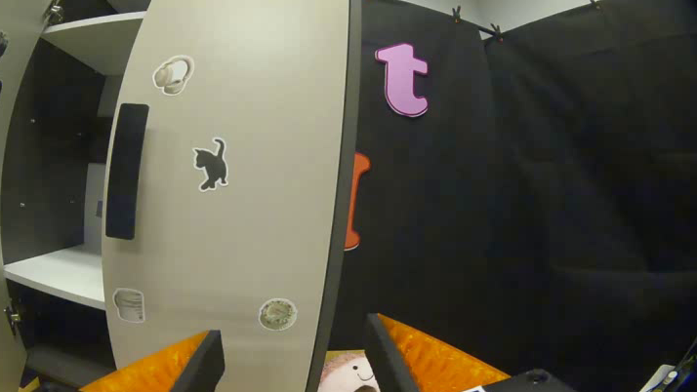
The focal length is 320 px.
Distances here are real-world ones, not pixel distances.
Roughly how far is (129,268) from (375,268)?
73.6cm

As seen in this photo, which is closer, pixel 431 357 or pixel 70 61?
pixel 431 357

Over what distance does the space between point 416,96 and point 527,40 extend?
0.596 metres

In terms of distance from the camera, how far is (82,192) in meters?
0.489

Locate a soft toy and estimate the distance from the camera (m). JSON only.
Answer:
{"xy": [348, 383], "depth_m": 0.559}

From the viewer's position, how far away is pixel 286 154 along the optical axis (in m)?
0.317

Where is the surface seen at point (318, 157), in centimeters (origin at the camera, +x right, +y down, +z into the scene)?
(-3.1, -4.6, 33.0)

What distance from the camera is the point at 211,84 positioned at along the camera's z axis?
28.7 centimetres

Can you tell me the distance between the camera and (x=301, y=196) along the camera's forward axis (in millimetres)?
325

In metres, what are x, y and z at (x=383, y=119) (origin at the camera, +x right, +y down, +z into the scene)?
(0.112, -0.262, 0.926)

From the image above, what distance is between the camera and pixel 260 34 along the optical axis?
0.303m

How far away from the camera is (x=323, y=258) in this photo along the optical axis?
33.9 cm

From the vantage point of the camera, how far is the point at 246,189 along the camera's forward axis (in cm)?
30.5

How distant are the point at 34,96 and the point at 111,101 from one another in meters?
0.253

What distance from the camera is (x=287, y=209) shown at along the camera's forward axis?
0.321 m

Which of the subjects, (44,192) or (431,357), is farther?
(44,192)

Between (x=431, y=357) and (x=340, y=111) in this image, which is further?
(x=340, y=111)

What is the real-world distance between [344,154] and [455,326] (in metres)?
0.942
